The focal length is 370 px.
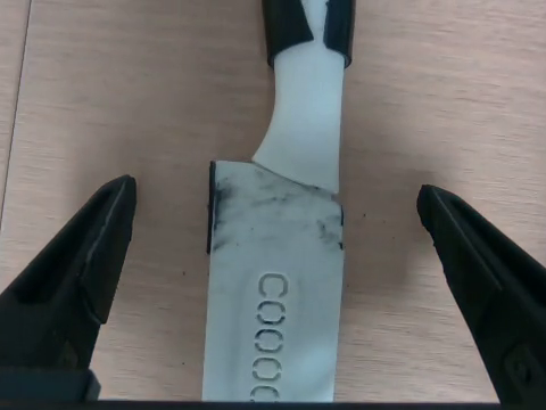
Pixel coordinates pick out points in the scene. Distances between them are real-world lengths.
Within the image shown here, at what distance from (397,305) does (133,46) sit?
141 mm

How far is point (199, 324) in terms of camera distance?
0.13 m

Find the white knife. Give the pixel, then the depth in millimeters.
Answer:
[278, 296], 120 millimeters

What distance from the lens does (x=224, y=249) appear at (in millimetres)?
120

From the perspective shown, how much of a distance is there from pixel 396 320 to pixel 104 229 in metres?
0.11

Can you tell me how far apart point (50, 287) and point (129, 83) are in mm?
86

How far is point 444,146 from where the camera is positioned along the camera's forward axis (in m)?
0.15

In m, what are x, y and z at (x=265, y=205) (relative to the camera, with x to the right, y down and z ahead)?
(-0.003, 0.000, 0.122)

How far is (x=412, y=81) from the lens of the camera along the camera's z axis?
0.15 meters

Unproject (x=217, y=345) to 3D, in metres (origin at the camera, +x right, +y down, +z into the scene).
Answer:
(-0.018, 0.045, 0.119)

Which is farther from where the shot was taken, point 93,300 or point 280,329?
point 280,329

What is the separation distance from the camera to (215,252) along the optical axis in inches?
4.70

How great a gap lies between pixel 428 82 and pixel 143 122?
0.11 metres

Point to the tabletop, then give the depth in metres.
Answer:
(118, 90), 0.138 metres

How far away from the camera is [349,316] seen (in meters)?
0.14

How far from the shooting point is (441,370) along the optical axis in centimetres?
14.4

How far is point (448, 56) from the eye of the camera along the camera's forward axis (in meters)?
0.15
